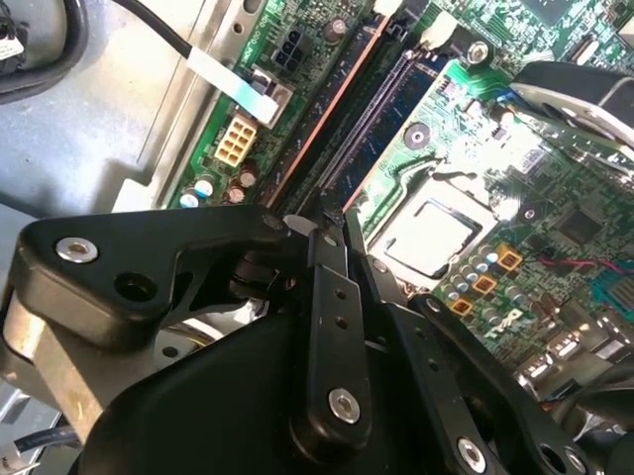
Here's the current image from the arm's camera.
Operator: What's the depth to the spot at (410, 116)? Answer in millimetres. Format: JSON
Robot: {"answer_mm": 153}
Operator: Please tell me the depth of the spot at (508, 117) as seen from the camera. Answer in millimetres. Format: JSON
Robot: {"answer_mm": 160}
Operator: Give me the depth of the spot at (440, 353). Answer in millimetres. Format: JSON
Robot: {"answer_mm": 88}
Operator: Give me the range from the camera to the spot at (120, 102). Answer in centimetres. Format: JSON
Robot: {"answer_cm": 17.3}
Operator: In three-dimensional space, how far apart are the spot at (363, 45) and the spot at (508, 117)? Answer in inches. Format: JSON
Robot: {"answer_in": 2.8}
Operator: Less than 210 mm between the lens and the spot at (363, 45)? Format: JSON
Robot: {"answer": true}
